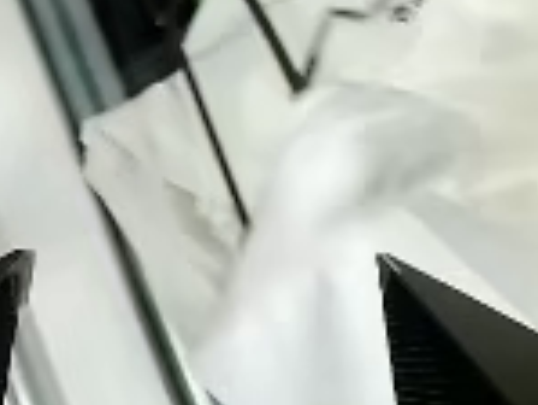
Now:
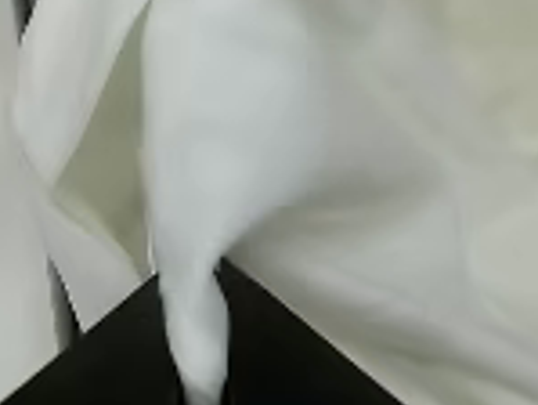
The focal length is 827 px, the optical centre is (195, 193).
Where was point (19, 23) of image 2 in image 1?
[31, 12]
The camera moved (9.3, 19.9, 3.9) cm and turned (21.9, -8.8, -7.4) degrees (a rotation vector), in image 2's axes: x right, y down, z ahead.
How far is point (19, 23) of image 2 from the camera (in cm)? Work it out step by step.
Same point in image 1: (31, 12)
Lens distortion: small
Without the rotation = (31, 12) rotated by (-21.9, 8.8, 7.4) degrees = (166, 321)
Parallax in y = 321 - 23 = 298 px
Pixels from centre = 321 - 193 = 128 px
Depth = (focal length · move down - pixels from centre · move ahead) / parallax = (827 · 19.9 - 128 · 3.9) / 298 = (16457.3 - 499.2) / 298 = 15958.1 / 298 = 53.6 cm
